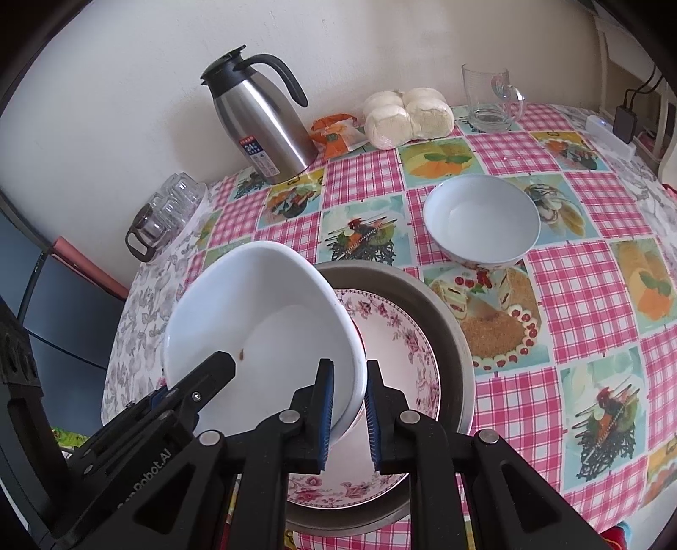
Operator: From the camera's point of view, is point (309, 243) or point (395, 235) farther away?
Robot: Point (309, 243) lies farther out.
Operator: For this image, is the camera closer to point (216, 354) or not, when compared with point (441, 326)?
Robot: Yes.
Operator: Find which of point (372, 101) and point (374, 283) lies farther from the camera.
Robot: It would be point (372, 101).
Operator: what is distance between point (216, 354) and point (395, 235)
Answer in cm. Roughly is fine.
Robot: They're about 24cm apart.
Operator: How far off is point (427, 359) from whoever took this picture, in cm? Roughly is fine.
Robot: About 17cm.
